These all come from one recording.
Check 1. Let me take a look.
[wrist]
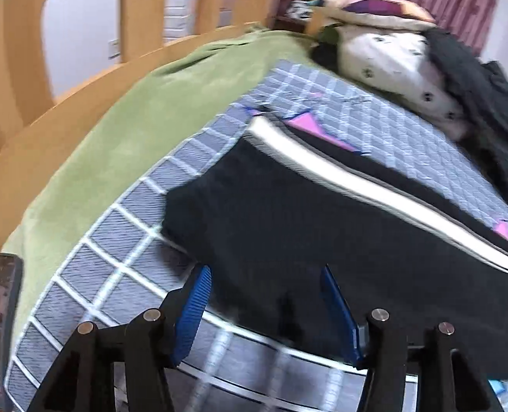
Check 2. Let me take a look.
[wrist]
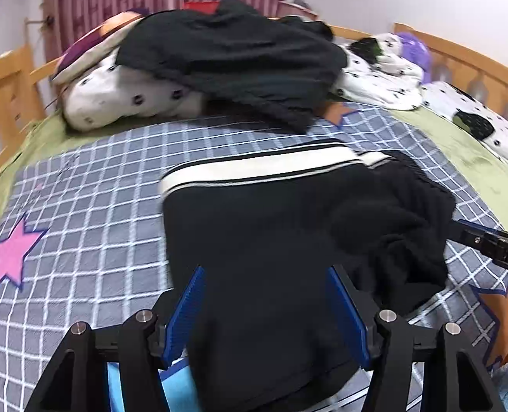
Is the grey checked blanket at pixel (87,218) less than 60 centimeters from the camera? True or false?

True.

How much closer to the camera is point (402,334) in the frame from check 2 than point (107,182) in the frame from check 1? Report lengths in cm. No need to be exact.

14 centimeters.

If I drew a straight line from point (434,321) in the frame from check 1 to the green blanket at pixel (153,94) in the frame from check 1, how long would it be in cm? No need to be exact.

45 centimeters.

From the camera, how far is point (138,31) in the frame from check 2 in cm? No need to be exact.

40 centimeters.

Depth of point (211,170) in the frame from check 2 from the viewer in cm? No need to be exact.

28 centimeters.

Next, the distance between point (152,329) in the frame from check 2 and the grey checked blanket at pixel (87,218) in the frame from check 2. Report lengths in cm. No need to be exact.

32 centimeters.

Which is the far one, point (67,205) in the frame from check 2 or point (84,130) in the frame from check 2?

Point (84,130) in the frame from check 2.

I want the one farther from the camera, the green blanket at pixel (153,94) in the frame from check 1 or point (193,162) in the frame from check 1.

The green blanket at pixel (153,94) in the frame from check 1.

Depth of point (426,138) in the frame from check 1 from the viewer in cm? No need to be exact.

41 centimeters.

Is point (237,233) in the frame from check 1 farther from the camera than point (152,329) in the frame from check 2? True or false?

True.

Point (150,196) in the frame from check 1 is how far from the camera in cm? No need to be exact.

19 centimeters.

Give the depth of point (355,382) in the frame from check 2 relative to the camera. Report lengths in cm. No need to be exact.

15 centimeters.

